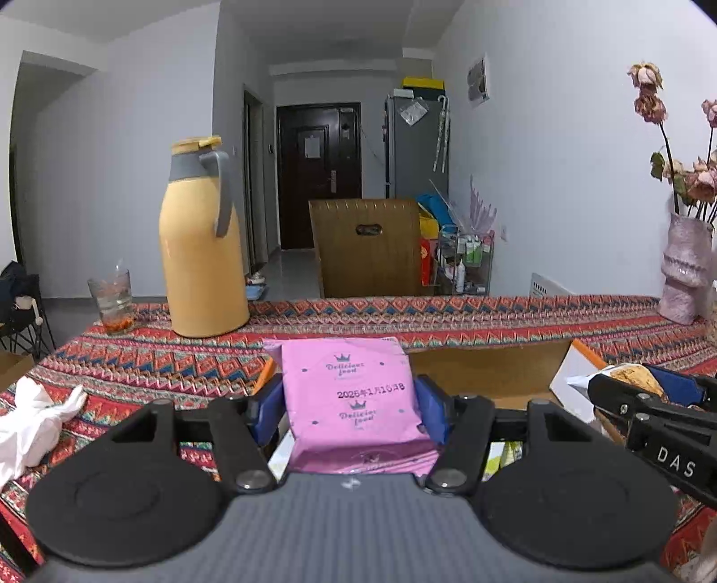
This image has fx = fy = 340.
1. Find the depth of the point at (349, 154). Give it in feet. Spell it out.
fourteen feet
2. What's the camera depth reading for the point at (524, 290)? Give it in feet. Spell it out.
five feet
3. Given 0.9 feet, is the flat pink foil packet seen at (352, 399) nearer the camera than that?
yep
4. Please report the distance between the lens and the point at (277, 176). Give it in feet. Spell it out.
fourteen feet
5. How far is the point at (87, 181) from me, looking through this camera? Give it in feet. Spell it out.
seven feet
